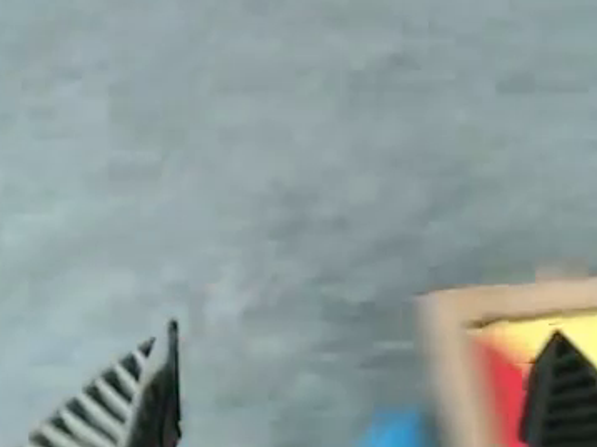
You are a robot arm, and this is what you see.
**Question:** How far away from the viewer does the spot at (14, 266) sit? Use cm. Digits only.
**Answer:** 25.3

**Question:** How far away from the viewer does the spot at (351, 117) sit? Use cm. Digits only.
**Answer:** 26.1

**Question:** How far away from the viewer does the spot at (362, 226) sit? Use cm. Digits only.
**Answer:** 24.5

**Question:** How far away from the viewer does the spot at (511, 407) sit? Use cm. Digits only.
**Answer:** 21.1

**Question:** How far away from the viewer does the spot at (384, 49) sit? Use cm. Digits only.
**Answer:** 27.1

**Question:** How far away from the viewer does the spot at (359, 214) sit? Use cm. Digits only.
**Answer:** 24.7

